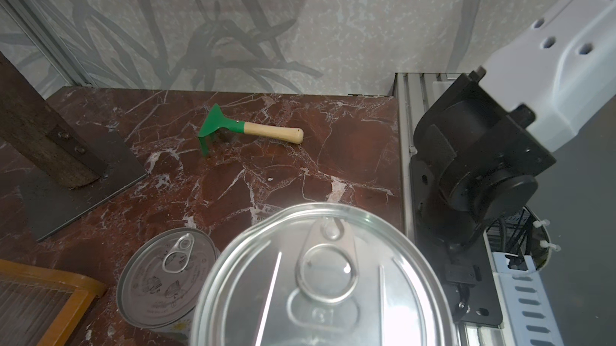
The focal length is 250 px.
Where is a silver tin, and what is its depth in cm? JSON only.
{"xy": [322, 332], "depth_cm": 7.3}
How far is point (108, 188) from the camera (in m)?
0.361
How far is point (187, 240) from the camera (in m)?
0.214
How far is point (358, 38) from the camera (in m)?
0.462
